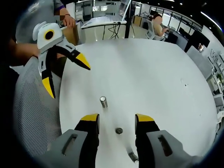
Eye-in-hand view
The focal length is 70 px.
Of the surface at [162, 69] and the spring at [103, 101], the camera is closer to the spring at [103, 101].
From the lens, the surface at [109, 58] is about 34.0 centimetres away.
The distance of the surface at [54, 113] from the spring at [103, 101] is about 20.3 centimetres.
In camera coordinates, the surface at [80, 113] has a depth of 19.3 centimetres.
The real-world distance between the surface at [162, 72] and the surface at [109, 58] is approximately 26.9 centimetres.
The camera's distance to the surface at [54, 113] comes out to 18.3 centimetres.
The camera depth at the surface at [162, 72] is 31.0 centimetres.
